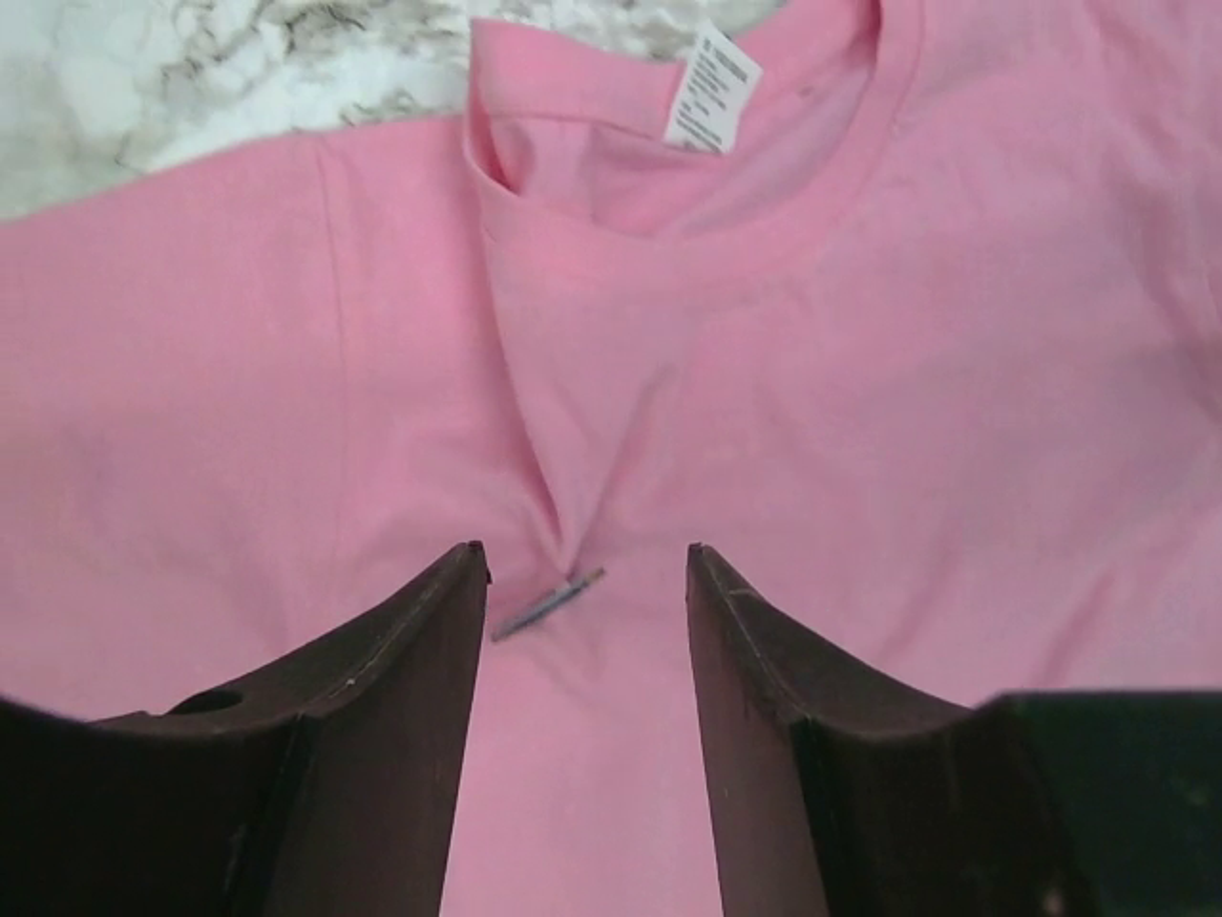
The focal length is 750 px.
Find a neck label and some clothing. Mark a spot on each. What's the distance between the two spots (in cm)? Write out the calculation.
Neck label: pixel (718, 81), depth ≈ 25.8 cm
Clothing: pixel (888, 352), depth ≈ 28.6 cm
Gap across the image ≈ 11.3 cm
Depth gap = 28.6 - 25.8 = 2.8 cm
Straight-line distance = √(gap across the image² + depth gap²) = √(11.3² + 2.8²) = 11.6 cm
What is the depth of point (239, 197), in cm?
24.3
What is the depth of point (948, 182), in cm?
28.5
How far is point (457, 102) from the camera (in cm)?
25.3
